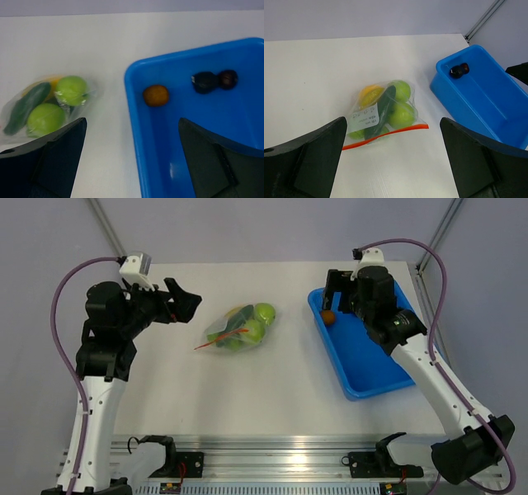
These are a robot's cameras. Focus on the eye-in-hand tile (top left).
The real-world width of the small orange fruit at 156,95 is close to 6.6 centimeters.
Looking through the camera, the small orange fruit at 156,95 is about 40.2 centimeters away.
